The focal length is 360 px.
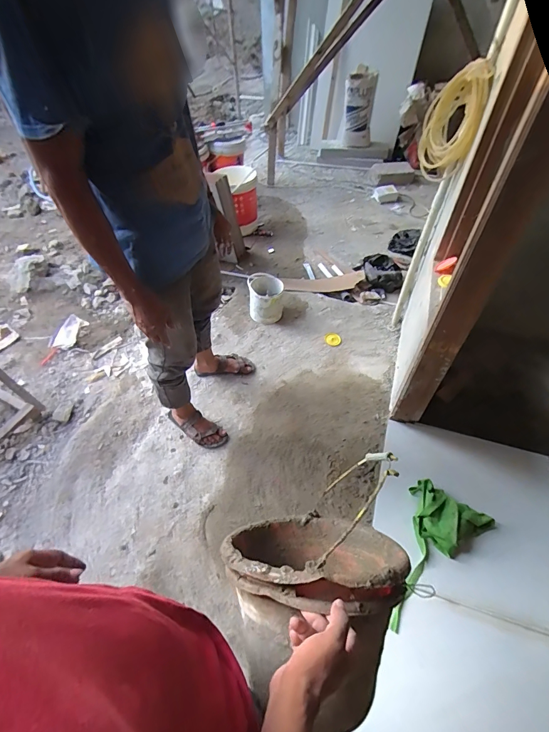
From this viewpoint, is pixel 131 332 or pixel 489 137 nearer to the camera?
pixel 489 137

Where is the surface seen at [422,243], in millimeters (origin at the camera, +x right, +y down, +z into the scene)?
(703, -581, 1696)

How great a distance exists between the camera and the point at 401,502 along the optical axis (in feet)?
4.311

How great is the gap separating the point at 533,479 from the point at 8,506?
2.063m

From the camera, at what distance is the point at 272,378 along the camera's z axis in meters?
1.812

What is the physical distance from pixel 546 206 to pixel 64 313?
261.7 cm

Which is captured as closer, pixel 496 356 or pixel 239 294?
pixel 496 356

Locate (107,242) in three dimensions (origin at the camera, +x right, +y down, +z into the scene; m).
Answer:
(-0.348, -0.256, 0.745)

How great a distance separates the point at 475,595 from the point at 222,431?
1.059 m

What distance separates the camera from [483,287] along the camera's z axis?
100.0 centimetres

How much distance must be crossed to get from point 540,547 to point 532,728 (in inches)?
19.91

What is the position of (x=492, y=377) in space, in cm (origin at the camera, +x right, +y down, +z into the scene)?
(115.7, 6.1, 189.6)

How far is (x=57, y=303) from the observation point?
2.351m

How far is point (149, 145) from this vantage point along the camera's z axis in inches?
29.22

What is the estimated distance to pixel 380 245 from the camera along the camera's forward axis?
107.71 inches

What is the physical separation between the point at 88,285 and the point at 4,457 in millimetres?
1254

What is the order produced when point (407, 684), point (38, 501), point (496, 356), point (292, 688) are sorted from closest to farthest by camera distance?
point (292, 688), point (407, 684), point (38, 501), point (496, 356)

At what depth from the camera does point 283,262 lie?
264.7cm

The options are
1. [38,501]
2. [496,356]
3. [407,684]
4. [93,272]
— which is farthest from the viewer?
[93,272]

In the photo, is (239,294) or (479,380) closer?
(479,380)

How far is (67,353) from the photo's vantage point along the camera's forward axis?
2043mm

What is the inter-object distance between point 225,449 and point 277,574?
1.079 meters

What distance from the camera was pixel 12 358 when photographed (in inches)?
78.56
